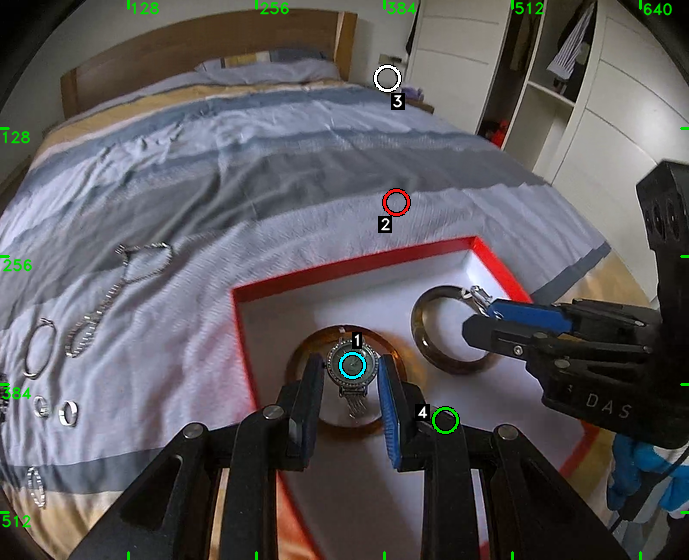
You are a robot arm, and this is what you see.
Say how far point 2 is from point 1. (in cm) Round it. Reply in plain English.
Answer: Roughly 23 centimetres in a straight line.
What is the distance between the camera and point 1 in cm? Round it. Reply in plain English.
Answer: 11 centimetres from the camera.
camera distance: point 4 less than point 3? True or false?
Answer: True
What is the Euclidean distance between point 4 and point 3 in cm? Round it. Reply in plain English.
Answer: Straight line: 209 centimetres.
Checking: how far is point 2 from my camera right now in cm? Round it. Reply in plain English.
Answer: Point 2 sits about 29 centimetres away.
